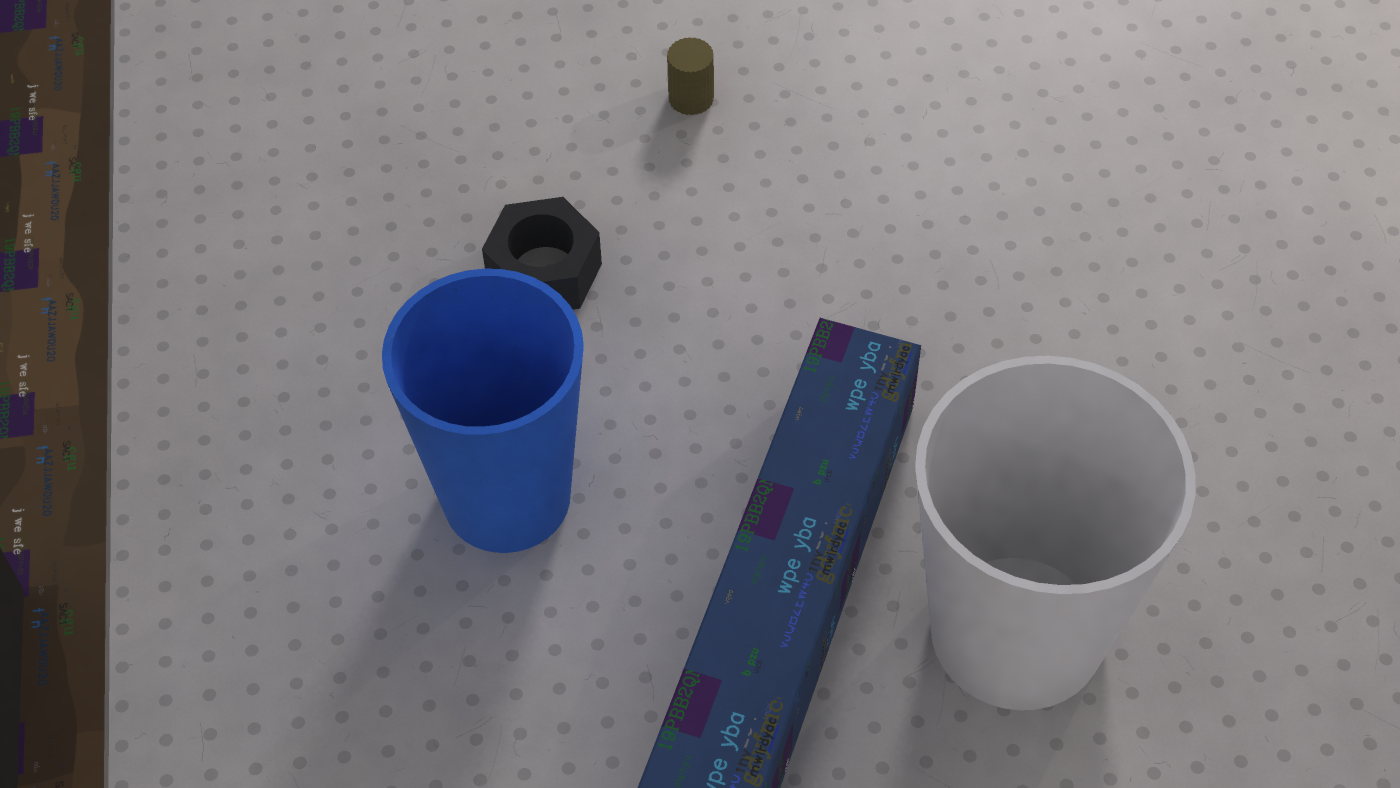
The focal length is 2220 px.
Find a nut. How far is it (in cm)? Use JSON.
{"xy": [547, 231], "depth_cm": 84.7}
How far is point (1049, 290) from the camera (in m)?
0.842
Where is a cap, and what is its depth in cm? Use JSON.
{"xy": [690, 76], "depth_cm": 87.2}
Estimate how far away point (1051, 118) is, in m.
0.889
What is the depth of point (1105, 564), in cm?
74.5
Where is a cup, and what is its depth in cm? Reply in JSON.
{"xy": [1047, 514], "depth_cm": 75.2}
